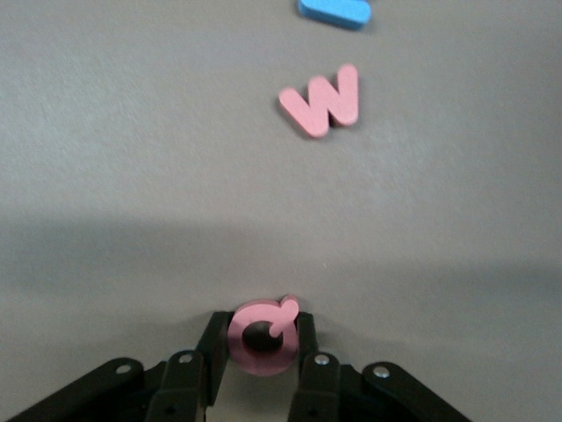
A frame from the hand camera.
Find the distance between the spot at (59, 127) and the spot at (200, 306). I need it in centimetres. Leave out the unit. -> 10.1
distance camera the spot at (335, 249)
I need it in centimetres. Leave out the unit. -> 15.2
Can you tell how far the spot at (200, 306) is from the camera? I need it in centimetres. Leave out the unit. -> 15.1
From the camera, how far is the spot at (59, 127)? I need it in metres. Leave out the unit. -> 0.149
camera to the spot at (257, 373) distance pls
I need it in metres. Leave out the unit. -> 0.143
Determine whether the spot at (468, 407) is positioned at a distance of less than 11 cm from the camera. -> No.
